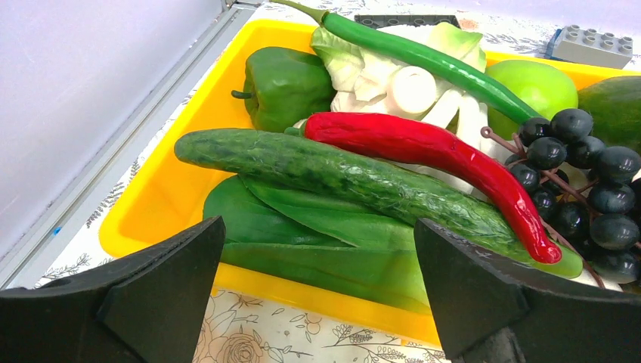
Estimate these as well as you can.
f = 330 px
**If the red chilli is tapped gently on its right side as the camera sees it, so it shifts a bit, are the cucumber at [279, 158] and the red chilli closer together or further apart afterwards?**
closer together

**Sweeping a vertical line from the image's left edge toward its right, would it reach the red chilli before the cucumber?**
no

